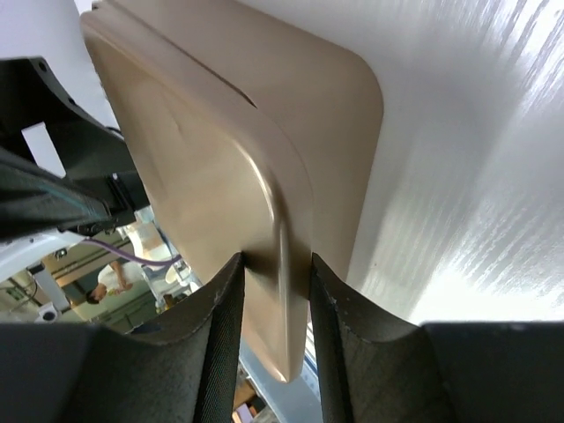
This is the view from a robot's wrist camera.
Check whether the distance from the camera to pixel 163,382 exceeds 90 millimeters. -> No
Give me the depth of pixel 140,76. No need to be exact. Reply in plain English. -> Relative to the camera, pixel 140,76 sits at a depth of 148 millimeters.
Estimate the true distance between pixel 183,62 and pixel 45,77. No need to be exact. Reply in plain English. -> A straight line from pixel 183,62 to pixel 45,77 would be 216 millimeters long.
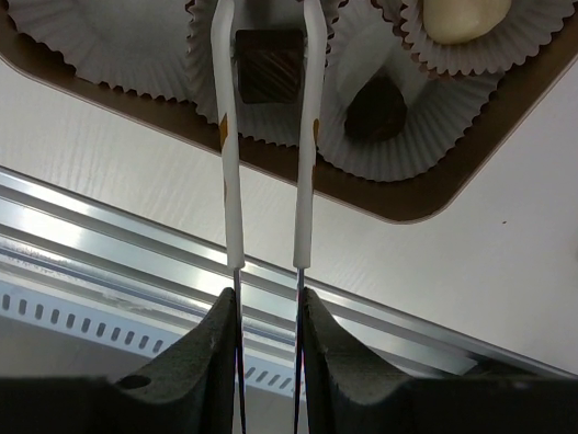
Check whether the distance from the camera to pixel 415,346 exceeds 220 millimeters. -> Yes
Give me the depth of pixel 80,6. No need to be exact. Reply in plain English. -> Relative to the camera, pixel 80,6 sits at a depth of 174 millimeters.
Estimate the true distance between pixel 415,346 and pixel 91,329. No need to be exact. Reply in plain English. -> A straight line from pixel 415,346 to pixel 91,329 would be 246 millimeters long.
